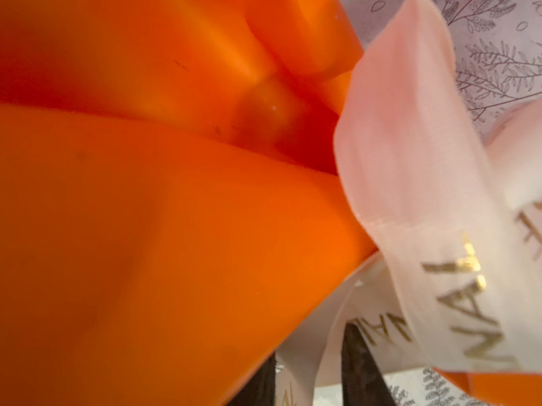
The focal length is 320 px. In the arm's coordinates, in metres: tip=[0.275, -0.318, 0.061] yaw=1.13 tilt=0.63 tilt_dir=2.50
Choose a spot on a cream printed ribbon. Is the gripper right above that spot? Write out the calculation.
Cream printed ribbon: at (448, 302)
Where the gripper would land: (290, 295)
Error right in the image ≈ 0.019 m
Error up in the image ≈ 0.021 m, after correcting for the viewing angle (in raw pixels, the point is below the landing spot)
Image right, in the arm's axes = (cos(yaw), sin(yaw)) = (cos(1.13), sin(1.13)) = (0.427, 0.904)
Image up, in the arm's axes = (-sin(yaw), cos(yaw)) = (-0.904, 0.427)
Move = error right · image right + error up · image up = 0.019 · (0.427, 0.904) + 0.021 · (-0.904, 0.427) = (-0.011, 0.026) m
Goal = tip + move = (0.275, -0.318) + (-0.011, 0.026) = (0.264, -0.292) m
Length of the move = √((-0.011)² + 0.026²) = 0.028 m
Lined up (within 0.02 m)? 0.028 ≥ 0.02, so no
